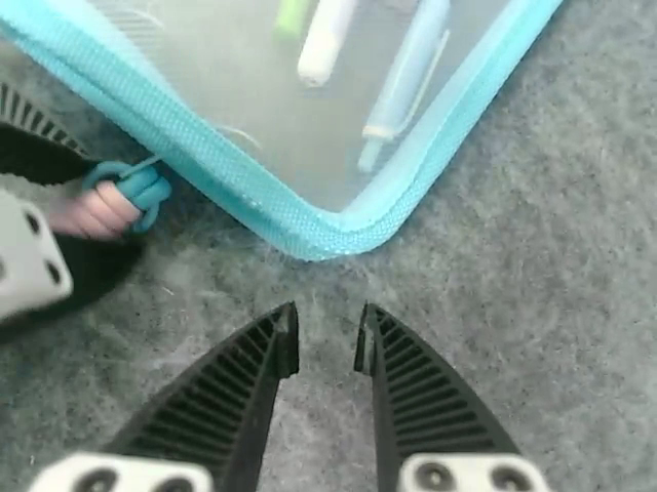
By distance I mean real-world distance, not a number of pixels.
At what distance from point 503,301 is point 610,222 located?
5.2cm

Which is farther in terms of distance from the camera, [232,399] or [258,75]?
[258,75]

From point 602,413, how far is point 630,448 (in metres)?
0.02

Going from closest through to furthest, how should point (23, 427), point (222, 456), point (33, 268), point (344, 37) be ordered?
point (222, 456)
point (33, 268)
point (23, 427)
point (344, 37)

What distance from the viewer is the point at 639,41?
186 mm

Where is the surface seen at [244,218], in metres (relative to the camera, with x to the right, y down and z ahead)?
(-0.029, -0.009, 0.146)

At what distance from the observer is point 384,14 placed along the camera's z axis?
16.8 cm

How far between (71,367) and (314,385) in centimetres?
7.6

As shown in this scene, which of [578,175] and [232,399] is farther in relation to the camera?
[578,175]

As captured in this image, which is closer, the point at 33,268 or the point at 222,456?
the point at 222,456

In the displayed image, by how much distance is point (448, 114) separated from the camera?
0.536 feet

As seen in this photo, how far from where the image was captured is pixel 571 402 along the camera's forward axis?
0.17 meters

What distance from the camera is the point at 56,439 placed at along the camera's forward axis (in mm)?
142

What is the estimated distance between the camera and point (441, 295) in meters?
0.16

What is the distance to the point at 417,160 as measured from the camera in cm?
16.0

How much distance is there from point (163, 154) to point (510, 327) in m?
0.13

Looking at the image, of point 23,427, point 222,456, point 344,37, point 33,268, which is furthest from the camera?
point 344,37

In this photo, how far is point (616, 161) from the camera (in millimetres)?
177

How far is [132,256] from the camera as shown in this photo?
5.80 inches

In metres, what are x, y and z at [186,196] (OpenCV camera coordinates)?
(-0.050, -0.017, 0.154)

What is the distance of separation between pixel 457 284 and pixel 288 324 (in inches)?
2.67

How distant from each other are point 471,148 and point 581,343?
8.1 cm

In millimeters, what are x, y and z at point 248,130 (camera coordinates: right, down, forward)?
(-30, -40, 158)
